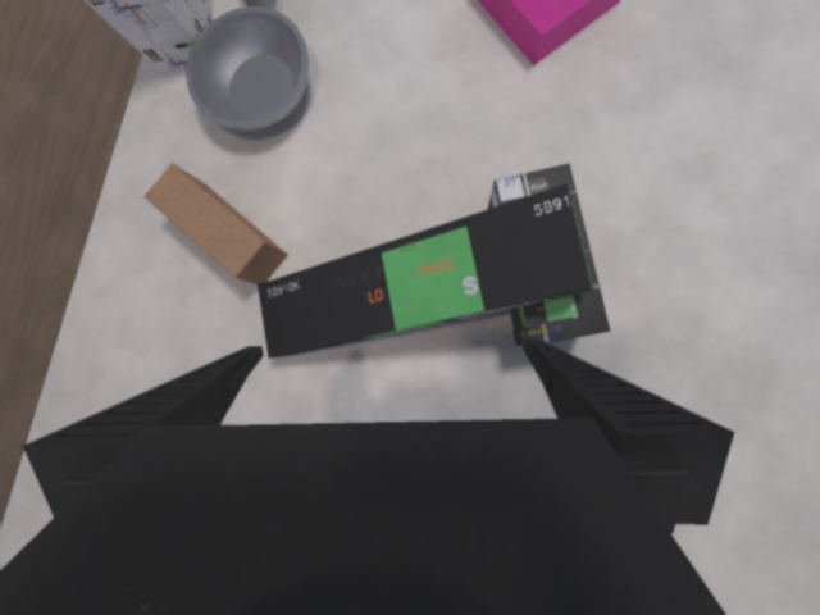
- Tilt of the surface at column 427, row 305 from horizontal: 19°
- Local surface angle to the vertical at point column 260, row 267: 0°
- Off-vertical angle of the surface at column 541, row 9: 90°
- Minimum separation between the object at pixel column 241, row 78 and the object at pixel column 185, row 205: 44 mm
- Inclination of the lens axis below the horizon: 82°
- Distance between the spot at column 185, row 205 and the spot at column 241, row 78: 126 mm
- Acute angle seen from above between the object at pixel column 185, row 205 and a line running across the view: 40°
